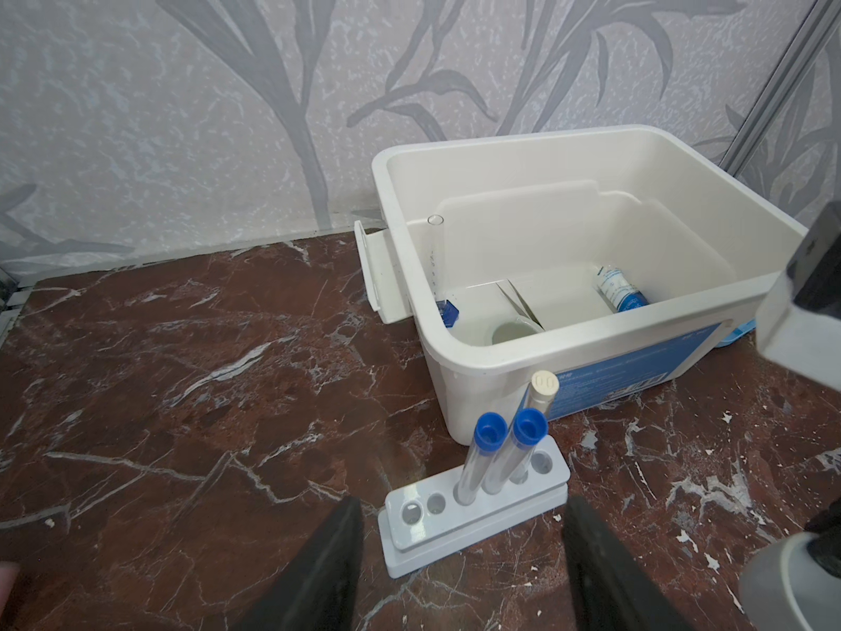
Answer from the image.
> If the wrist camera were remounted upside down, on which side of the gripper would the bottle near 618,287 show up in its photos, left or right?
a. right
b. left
b. left
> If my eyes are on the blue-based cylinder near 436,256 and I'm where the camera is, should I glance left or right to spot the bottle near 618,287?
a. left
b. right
b. right
